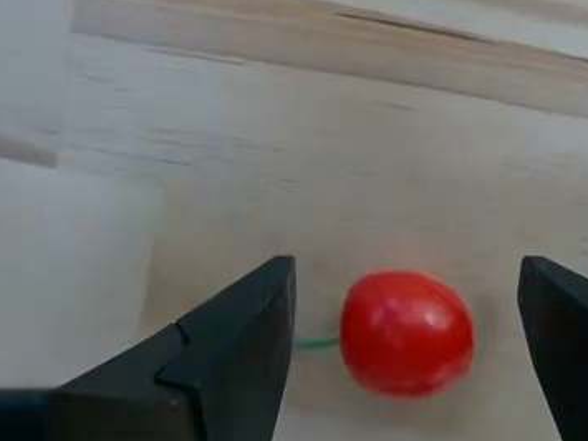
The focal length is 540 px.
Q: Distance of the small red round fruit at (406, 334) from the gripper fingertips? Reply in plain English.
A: Distance from the claw tips to the small red round fruit at (406, 334) is estimated at 12 mm.
